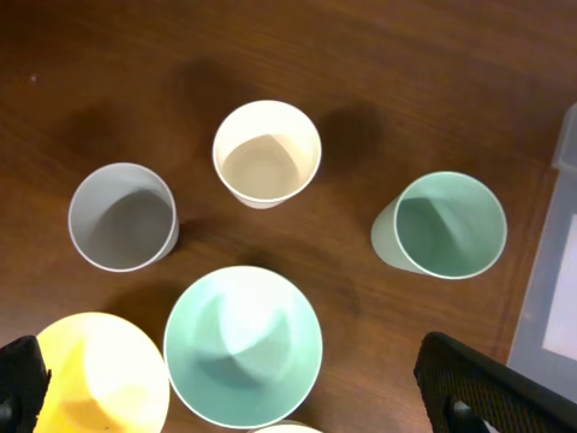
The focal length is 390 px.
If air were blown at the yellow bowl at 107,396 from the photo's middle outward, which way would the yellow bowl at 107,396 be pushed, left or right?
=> Left.
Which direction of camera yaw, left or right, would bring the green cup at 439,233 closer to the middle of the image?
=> Right.
